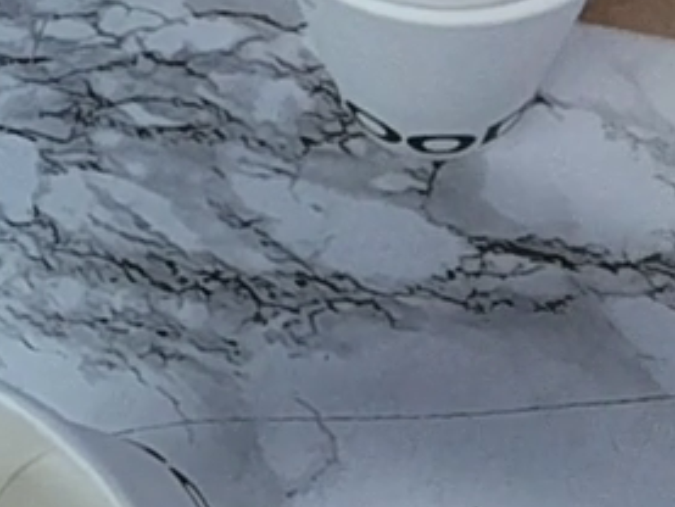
real distance the spot at (x=237, y=493) to the spot at (x=154, y=62) = 14.4 centimeters
the spot at (x=430, y=115)–the spot at (x=283, y=154) distance = 6.4 centimeters
closer to viewer the spot at (x=166, y=35) vs the spot at (x=430, y=115) = the spot at (x=430, y=115)
the spot at (x=166, y=35) ↔ the spot at (x=371, y=269) distance = 10.7 centimeters
